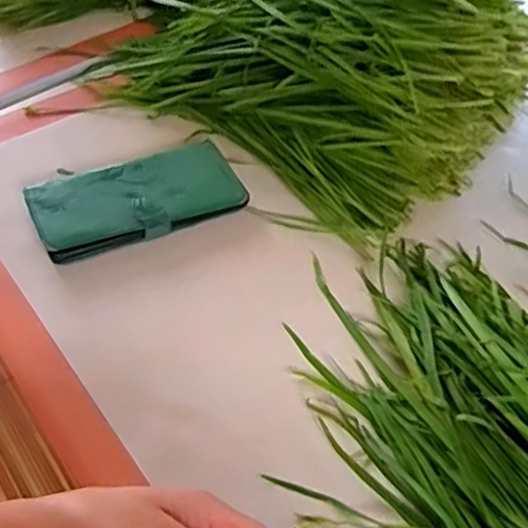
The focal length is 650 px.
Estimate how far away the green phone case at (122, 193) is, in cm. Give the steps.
Edges: (34, 229), (233, 171)
Real size ≈ 16.0 cm
Apparent size = √((233 - 34)² + (229 - 171)²) = 207 px
Distance from the camera = focal length · real size / apparent size = 650 · 16.0 / 207 = 50.2 cm
